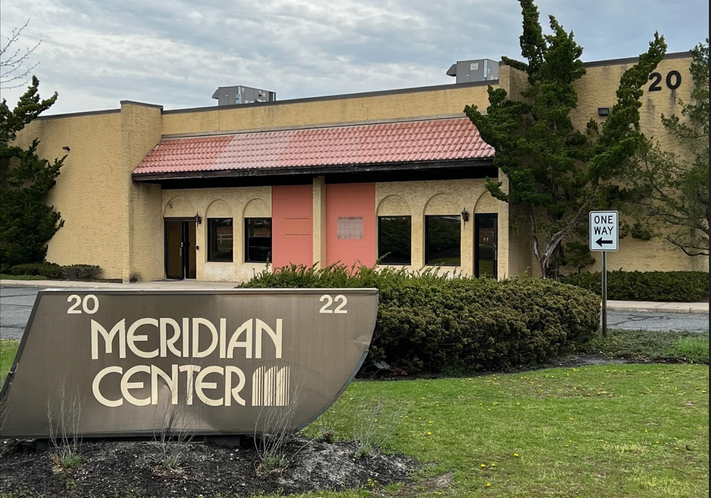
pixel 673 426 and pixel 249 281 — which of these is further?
pixel 249 281

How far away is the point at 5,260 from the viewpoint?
3081 cm

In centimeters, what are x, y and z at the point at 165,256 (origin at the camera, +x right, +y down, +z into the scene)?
(-736, 27, 2994)

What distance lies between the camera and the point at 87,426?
579 cm

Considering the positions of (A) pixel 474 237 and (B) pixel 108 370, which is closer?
(B) pixel 108 370

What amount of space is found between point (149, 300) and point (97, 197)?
25.3 metres

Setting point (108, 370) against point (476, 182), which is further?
point (476, 182)

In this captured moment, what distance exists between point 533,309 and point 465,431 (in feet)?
14.6

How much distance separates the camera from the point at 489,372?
34.1ft

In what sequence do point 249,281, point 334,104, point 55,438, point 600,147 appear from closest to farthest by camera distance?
point 55,438, point 249,281, point 600,147, point 334,104

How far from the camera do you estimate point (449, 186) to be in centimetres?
2423

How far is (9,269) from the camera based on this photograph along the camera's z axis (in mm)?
30281

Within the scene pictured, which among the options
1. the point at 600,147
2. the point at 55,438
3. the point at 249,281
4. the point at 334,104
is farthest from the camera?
the point at 334,104

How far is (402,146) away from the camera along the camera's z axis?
24.0m

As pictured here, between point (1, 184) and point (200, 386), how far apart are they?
2912 cm

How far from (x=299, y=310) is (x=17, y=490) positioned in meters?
2.27

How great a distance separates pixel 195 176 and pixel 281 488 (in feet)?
75.4

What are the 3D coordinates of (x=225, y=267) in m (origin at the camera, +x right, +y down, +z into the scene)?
(-4.77, 0.68, 28.39)

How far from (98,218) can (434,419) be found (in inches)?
979

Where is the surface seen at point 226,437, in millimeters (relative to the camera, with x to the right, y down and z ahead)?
(-981, 1438, 5902)

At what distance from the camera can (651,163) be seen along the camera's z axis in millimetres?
21547

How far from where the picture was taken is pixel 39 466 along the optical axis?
5.46m

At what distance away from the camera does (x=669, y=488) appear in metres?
5.25
